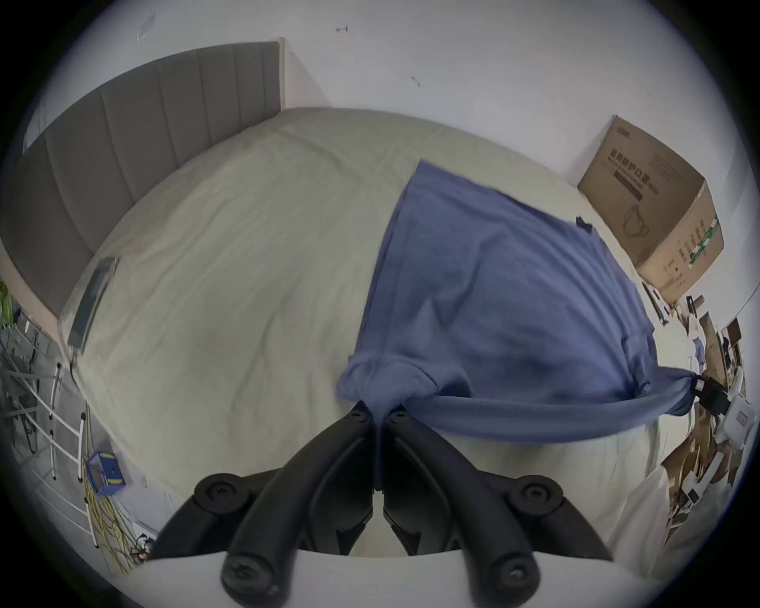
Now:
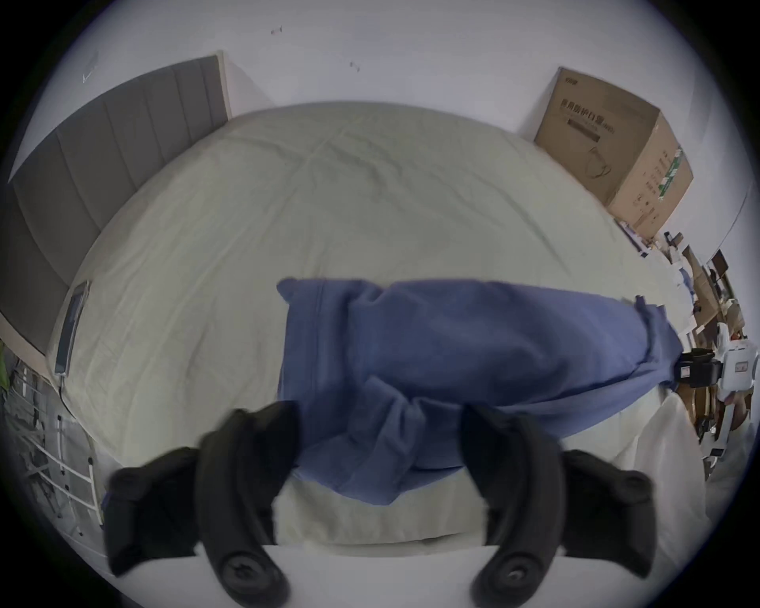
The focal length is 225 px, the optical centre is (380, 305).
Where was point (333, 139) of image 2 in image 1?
[391, 160]
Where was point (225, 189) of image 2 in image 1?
[279, 195]
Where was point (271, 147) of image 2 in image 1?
[328, 157]
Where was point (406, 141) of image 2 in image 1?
[463, 176]
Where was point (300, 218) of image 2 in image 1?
[358, 251]
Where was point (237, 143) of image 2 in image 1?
[292, 142]
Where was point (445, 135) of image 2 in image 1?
[499, 174]
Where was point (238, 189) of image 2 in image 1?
[294, 199]
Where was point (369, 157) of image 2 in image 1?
[428, 191]
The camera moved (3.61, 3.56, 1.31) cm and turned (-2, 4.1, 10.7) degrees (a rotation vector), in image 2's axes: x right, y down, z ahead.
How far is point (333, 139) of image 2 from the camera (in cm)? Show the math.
In image 1: (391, 160)
Lens distortion: too large to triangulate
Depth by eye ~ 37.6 cm
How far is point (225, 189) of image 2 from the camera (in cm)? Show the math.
In image 1: (279, 195)
Lens distortion: too large to triangulate
Depth by eye ~ 26.5 cm
